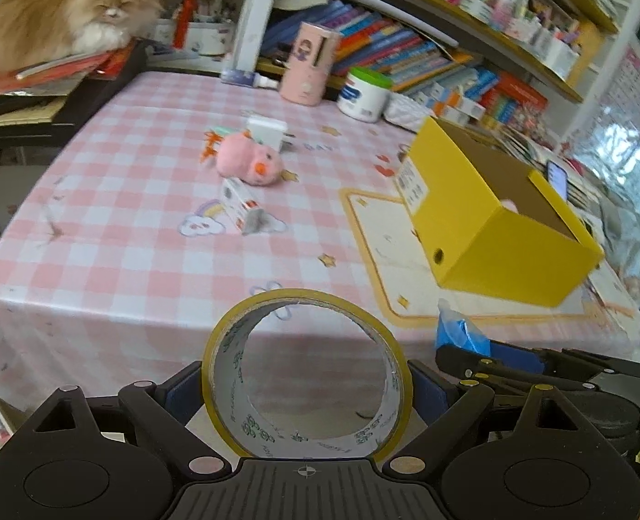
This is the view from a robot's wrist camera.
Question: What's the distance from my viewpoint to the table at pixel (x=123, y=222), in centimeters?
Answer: 29.3cm.

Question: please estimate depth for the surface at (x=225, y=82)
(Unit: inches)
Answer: 24.7in.

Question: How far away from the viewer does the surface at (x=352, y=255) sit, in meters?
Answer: 0.364m.

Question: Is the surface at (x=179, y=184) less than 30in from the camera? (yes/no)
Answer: Yes.

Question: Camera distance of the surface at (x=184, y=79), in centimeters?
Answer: 60.1cm.

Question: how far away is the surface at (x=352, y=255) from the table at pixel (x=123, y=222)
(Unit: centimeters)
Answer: 23.6cm.

